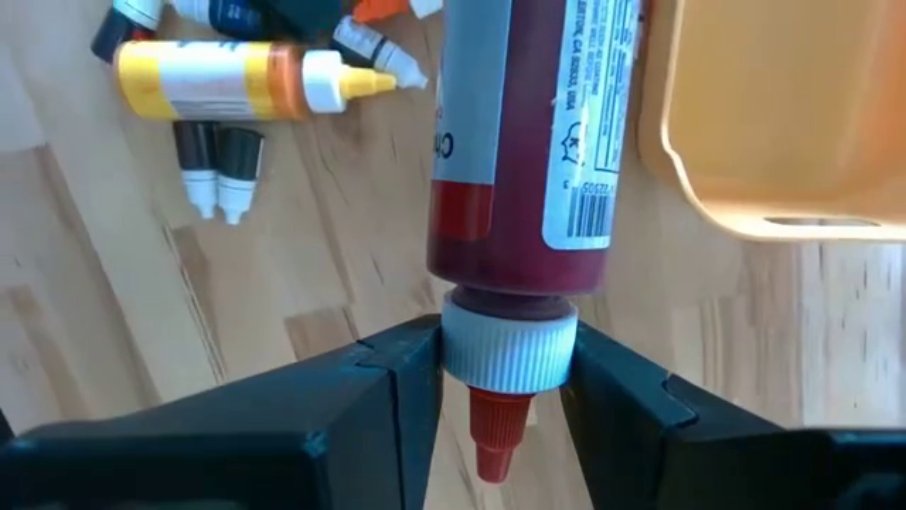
Counting only the direction the gripper points, the orange tray at pixel (793, 128) is ahead of the jaw tips by 5.7 inches.
Aligning the claw with the orange tray at pixel (793, 128) in the gripper's own frame takes 6.3 inches to the right and 1.4 inches up.
From the end effector fingertips to the red food coloring bottle at pixel (524, 142) it is 2.1 inches.
